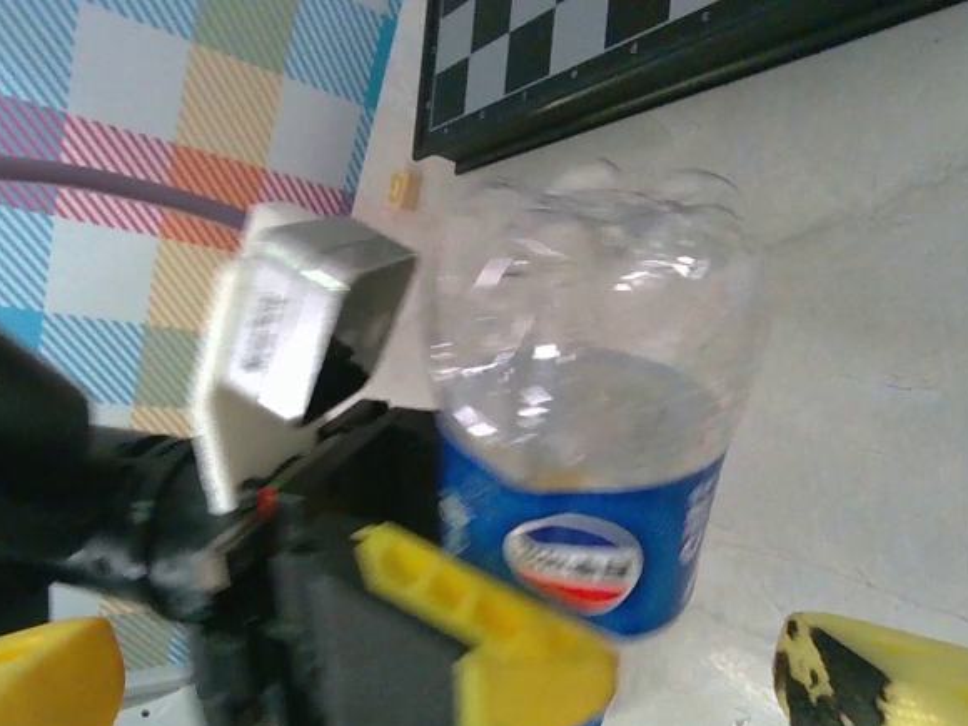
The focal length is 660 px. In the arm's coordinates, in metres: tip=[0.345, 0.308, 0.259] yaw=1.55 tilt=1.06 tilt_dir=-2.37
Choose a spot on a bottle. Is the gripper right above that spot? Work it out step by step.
Bottle: at (593, 483)
Where the gripper would land: (964, 572)
Error right in the image ≈ -0.003 m
Error up in the image ≈ 0.025 m
Image right, in the arm's axes = (cos(yaw), sin(yaw)) = (cos(1.55), sin(1.55)) = (0.021, 1.000)
Image up, in the arm's axes = (-sin(yaw), cos(yaw)) = (-1.000, 0.021)
Move = error right × image right + error up × image up = -0.003 × (0.021, 1.000) + 0.025 × (-1.000, 0.021) = (-0.025, -0.002) m
New position = tip + move = (0.345, 0.308) + (-0.025, -0.002) = (0.320, 0.306) m
Length of the move = √((-0.025)² + (-0.002)²) = 0.025 m
Lined up (within 0.02 m)? 0.025 ≥ 0.02, so no
